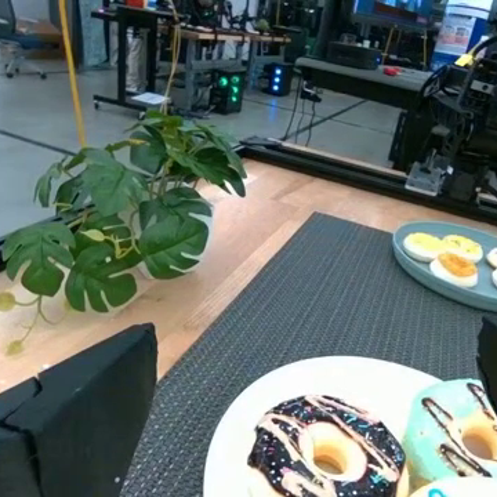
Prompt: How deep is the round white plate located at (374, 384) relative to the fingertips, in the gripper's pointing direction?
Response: 14.9 cm

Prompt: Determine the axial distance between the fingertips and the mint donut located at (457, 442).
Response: 9.4 cm

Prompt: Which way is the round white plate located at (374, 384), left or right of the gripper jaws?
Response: right

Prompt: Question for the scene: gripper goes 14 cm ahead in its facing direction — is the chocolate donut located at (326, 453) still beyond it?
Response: nope

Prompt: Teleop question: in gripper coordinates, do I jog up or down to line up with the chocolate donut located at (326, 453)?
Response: down

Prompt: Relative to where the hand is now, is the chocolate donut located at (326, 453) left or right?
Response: right

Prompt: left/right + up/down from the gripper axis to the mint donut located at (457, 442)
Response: right: 8.9 cm, down: 12.2 cm

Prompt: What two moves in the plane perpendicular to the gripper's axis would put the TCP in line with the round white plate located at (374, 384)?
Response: right: 5.6 cm, down: 12.5 cm

